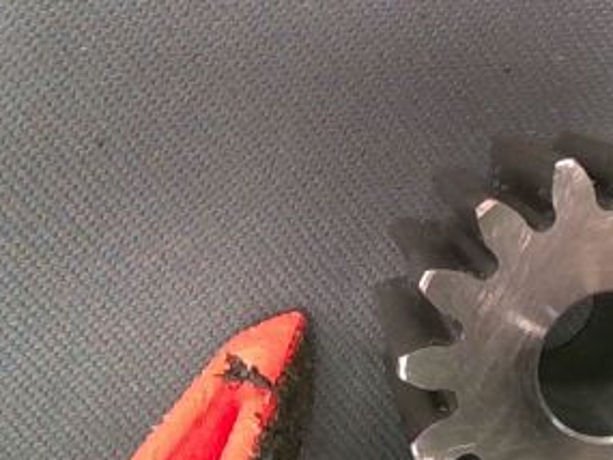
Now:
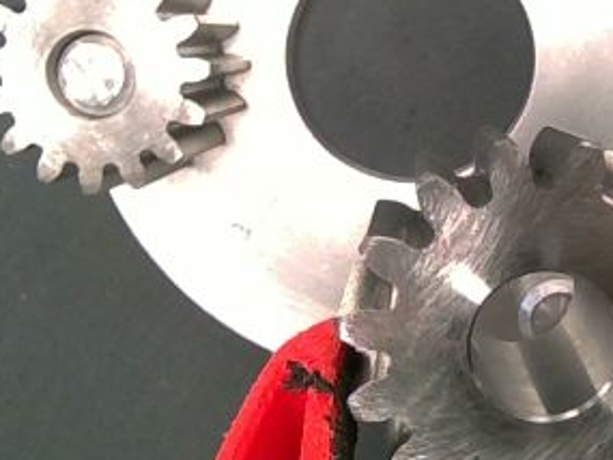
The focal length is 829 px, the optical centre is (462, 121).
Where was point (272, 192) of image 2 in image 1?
out of view
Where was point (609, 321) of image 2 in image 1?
moved
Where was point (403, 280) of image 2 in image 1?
moved
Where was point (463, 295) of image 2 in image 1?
moved
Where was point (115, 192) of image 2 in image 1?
out of view
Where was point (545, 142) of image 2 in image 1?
on the gripper
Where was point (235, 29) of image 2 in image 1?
out of view
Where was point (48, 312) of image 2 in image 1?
out of view
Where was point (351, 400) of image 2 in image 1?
on the gripper
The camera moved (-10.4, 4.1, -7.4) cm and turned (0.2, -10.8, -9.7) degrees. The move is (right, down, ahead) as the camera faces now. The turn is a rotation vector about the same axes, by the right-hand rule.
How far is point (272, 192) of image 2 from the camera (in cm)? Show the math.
Match in image 1: out of view, so can't triangulate
Depth ≈ 16.8 cm
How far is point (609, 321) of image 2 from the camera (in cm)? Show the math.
Match in image 1: it moved, so can't triangulate
Depth ≈ 8.2 cm
